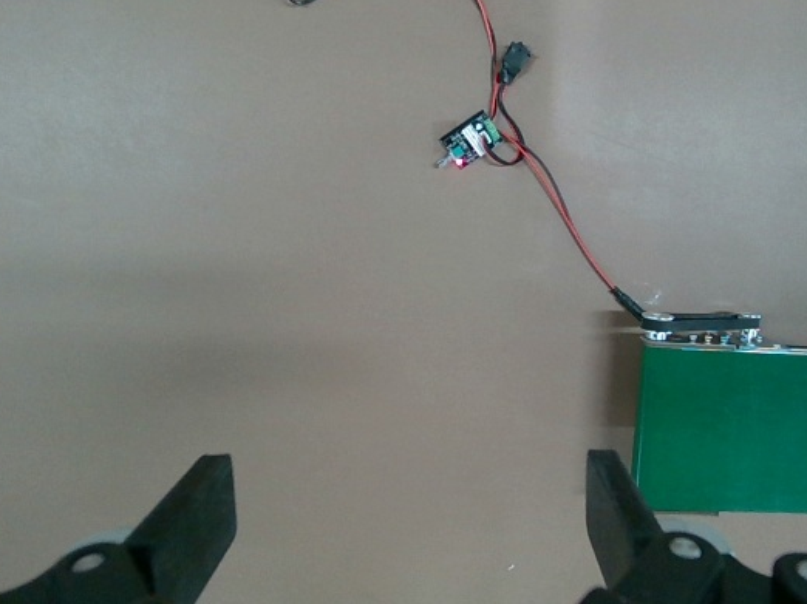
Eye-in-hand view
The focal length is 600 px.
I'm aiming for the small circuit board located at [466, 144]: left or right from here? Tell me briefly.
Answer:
That's right.
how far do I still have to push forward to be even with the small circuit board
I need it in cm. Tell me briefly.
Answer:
About 40.8 cm.
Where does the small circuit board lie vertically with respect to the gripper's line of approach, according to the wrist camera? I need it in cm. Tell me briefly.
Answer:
Should be 11.6 cm up.
